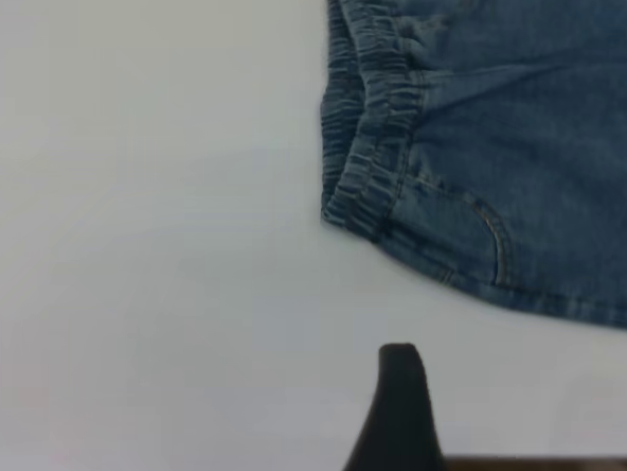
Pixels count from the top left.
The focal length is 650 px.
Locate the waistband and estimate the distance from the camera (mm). x=368, y=119, 450 millimetres
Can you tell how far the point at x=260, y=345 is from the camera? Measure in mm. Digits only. 413
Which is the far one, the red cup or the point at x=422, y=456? Not in this picture
